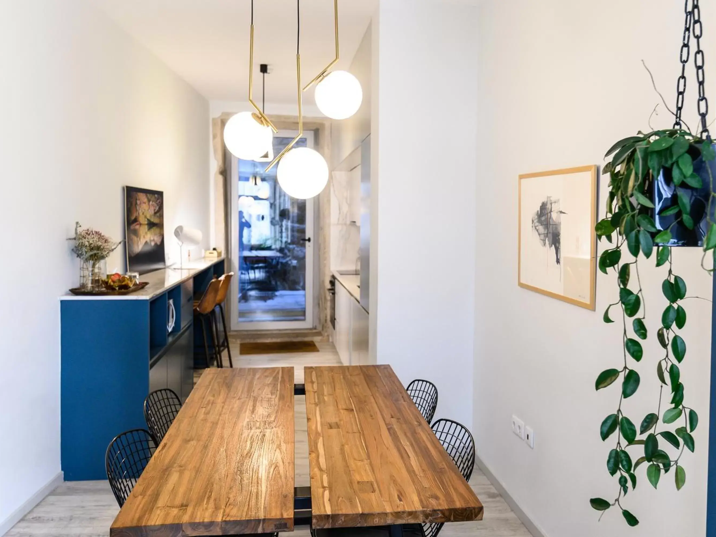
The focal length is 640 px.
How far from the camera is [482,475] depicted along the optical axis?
3.83 meters

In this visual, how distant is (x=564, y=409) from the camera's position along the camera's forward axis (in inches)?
109

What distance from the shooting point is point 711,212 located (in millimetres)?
1289

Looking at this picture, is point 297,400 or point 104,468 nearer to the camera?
point 104,468

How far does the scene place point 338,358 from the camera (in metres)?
6.82

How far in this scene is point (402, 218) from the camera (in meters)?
3.92

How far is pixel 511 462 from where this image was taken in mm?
3424

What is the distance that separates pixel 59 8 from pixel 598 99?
9.39ft

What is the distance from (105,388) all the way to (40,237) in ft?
3.08

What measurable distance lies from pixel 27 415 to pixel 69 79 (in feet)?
6.07

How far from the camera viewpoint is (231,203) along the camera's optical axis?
25.9 ft

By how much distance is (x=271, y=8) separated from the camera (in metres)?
4.06

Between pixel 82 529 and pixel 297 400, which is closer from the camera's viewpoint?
pixel 82 529

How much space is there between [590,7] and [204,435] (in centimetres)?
222

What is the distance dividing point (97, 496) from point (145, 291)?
1.19 m

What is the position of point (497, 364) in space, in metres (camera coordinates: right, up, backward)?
(0.79, -0.55, -3.63)

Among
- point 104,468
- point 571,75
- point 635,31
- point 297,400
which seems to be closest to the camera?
point 635,31

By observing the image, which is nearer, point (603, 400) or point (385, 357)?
point (603, 400)

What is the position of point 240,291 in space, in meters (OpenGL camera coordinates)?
(-1.46, -0.29, -8.10)

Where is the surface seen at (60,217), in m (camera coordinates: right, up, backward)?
(-1.63, 0.28, -3.57)

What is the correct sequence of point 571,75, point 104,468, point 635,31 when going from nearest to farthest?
point 635,31
point 571,75
point 104,468

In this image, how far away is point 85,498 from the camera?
3465 mm

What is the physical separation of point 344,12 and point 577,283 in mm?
2398
